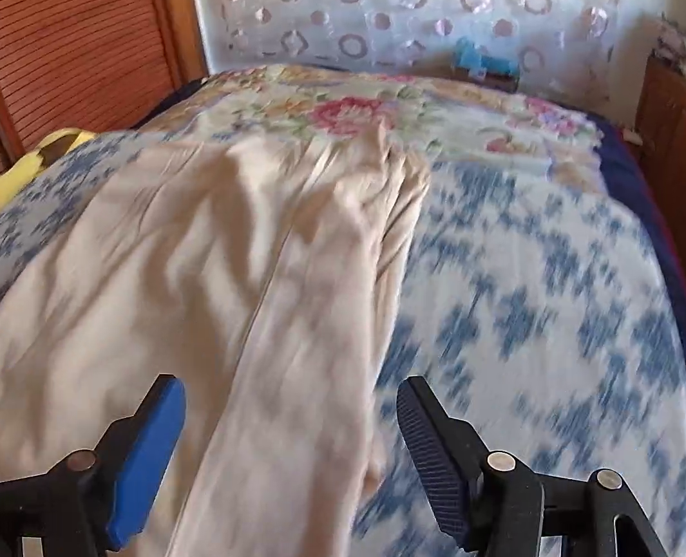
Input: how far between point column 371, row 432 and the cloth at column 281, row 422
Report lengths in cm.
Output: 4.6
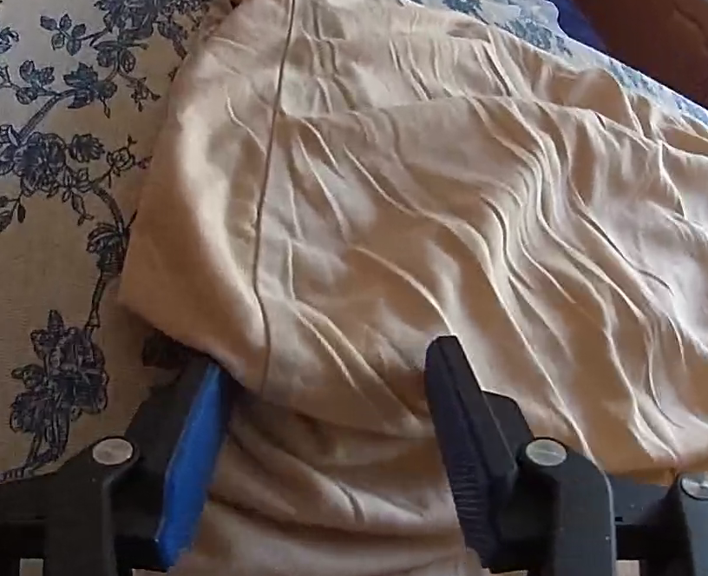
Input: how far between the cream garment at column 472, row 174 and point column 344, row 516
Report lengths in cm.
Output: 11.1
